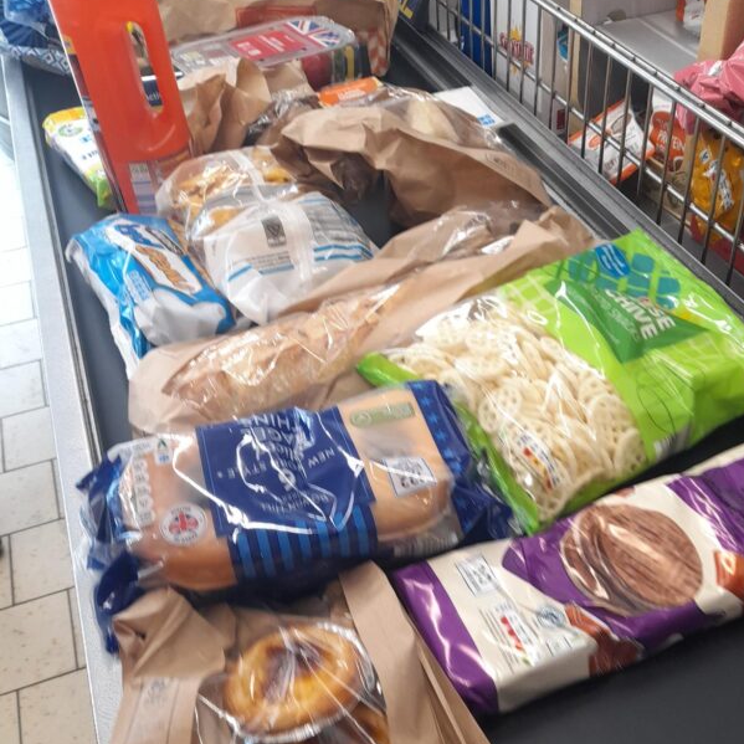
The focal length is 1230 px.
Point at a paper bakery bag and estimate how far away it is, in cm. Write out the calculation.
Location: (347, 319)
Edges: (133, 422), (571, 216)
Size in pixels = sqrt((571 - 133)^2 + (422 - 216)^2) = 484 px
Actual size: about 32.5 cm
Distance from the camera = focal length * actual size / size in pixels = 1230 * 32.5 / 484 = 82.6 cm
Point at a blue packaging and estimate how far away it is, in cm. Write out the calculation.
Location: (288, 498)
Edges: (91, 533), (476, 463)
Size in pixels = sqrt((476 - 91)^2 + (533 - 463)^2) = 391 px
Actual size: about 22.1 cm
Distance from the camera = focal length * actual size / size in pixels = 1230 * 22.1 / 391 = 69.5 cm
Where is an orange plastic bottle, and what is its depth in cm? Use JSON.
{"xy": [114, 46], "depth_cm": 88.8}
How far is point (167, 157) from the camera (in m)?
0.96
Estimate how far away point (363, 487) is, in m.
0.70
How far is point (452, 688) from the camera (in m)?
0.65
